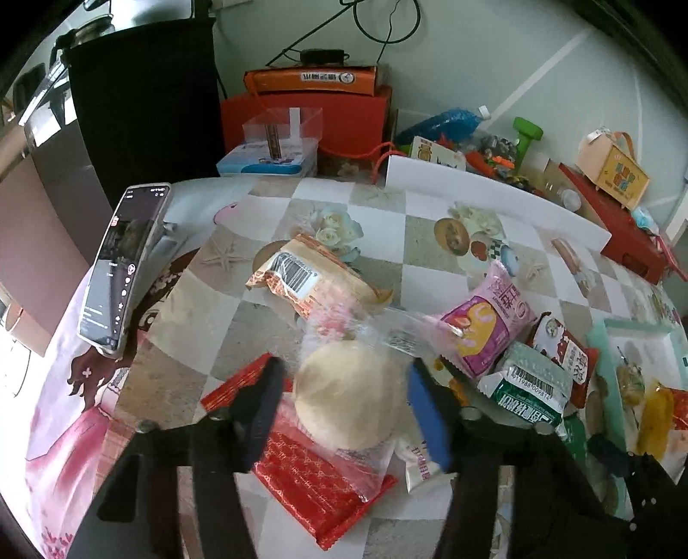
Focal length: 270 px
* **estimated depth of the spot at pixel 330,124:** 0.367 meters
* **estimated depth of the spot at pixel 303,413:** 0.119 meters
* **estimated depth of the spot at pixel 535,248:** 0.250 meters
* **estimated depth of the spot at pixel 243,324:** 0.185 meters
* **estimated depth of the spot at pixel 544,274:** 0.230 meters
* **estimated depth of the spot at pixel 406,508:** 0.117 meters
